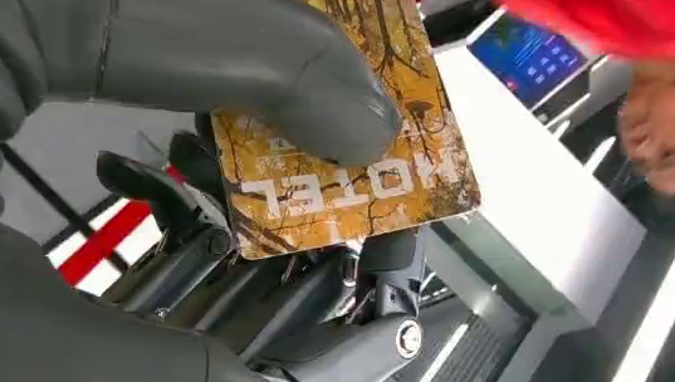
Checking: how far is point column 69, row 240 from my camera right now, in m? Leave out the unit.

3.032

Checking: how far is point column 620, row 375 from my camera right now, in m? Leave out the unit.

2.540

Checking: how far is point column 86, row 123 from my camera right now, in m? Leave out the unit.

2.508

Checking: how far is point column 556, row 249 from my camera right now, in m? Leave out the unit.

3.521

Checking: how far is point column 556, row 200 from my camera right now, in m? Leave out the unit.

3.682

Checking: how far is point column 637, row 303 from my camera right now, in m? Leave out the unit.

3.378

